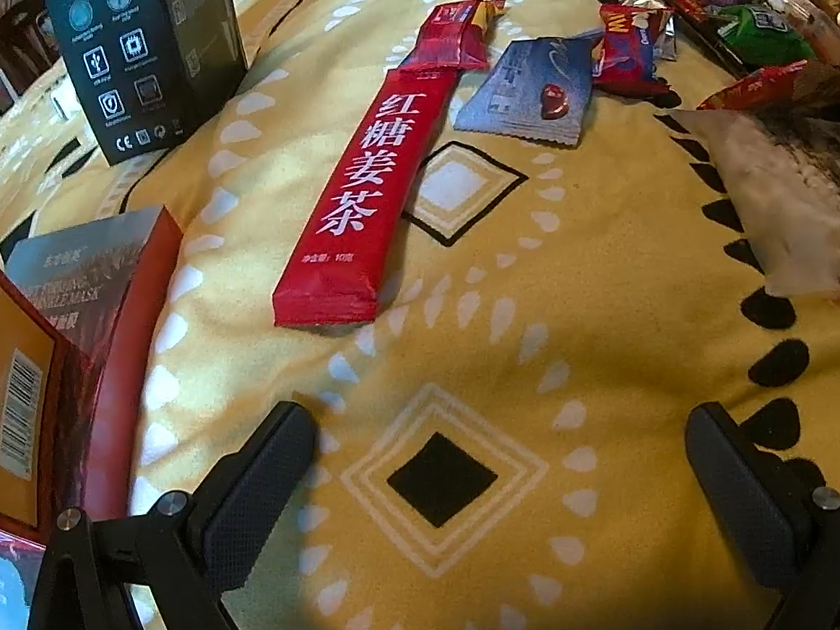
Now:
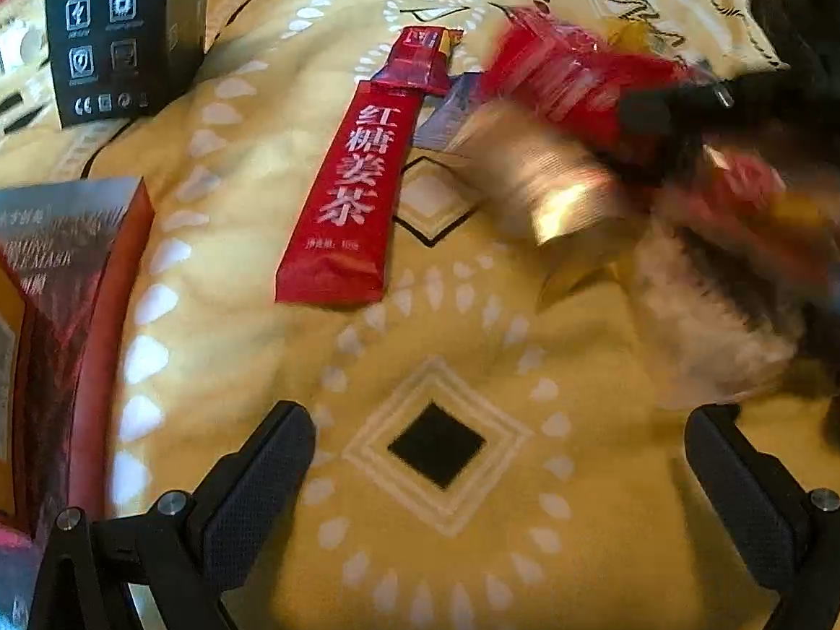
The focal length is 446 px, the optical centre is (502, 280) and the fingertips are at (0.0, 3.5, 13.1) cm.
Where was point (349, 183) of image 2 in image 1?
[355, 186]
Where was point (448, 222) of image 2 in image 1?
[471, 216]
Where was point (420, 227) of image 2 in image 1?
[437, 224]
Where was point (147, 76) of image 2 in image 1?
[174, 106]
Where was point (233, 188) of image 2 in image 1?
[249, 205]
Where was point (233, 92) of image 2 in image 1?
[253, 107]
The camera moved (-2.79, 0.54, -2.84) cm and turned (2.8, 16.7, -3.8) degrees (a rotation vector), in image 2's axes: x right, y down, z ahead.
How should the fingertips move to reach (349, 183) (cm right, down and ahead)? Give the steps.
Match in image 1: (355, 186)
Lens distortion: small
With the camera's turn undone = (355, 186) rotated by (-2.8, -16.7, 3.8) degrees = (200, 180)
Disparity in x = 200 - 349 = -149 px
Pixels from centre = 200 - 502 = -302 px
Depth = (focal length · move right - pixels from centre · move ahead) / disparity = (446 · (-2.79) - (-302) · (-2.84)) / (-149) = (-1244.34 - 857.68) / (-149) = -2102.02 / (-149) = 14.1 cm
Right of the camera ≈ -5.1 cm
Down from the camera ≈ -3.3 cm
Offset = (right, down, depth) - fingertips = (-5.1, -3.3, 14.1) - (0.0, 3.5, 13.1) = (-5.1, -6.8, 1.0) cm
Would the fingertips close on that exact spot? no
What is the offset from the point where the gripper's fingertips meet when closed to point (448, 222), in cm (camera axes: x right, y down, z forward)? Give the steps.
Match in image 1: (471, 216)
Lens distortion: small
With the camera's turn undone = (471, 216) rotated by (-2.8, -16.7, 3.8) degrees = (338, 228)
Disparity in x = 338 - 448 = -110 px
Pixels from centre = 338 - 502 = -164 px
Depth = (focal length · move right - pixels from centre · move ahead) / disparity = (446 · (-2.79) - (-164) · (-2.84)) / (-110) = (-1244.34 - 465.76) / (-110) = -1710.1 / (-110) = 15.5 cm
Right of the camera = (x - centre x) · depth / focal length = (448 - 502) · 15.5 / 446 = -1.9 cm
Down from the camera = (y - centre y) · depth / focal length = (222 - 280) · 15.5 / 446 = -2.0 cm
Offset = (right, down, depth) - fingertips = (-1.9, -2.0, 15.5) - (0.0, 3.5, 13.1) = (-1.9, -5.5, 2.4) cm
Would the fingertips close on that exact spot? no
